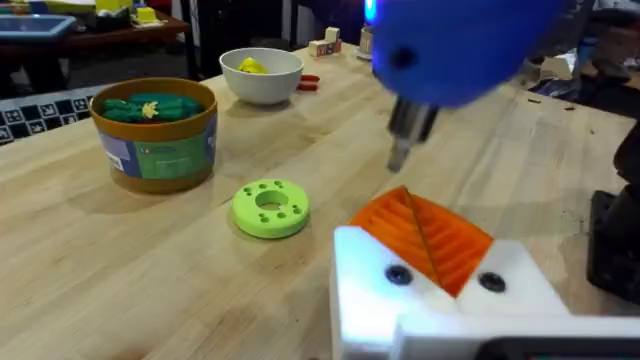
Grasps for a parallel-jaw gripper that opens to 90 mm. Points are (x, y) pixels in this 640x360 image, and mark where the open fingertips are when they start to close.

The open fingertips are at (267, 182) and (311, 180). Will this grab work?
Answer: No

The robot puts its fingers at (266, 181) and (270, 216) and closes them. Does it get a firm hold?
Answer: Yes

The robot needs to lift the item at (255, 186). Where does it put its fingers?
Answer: [[261, 252], [271, 208]]

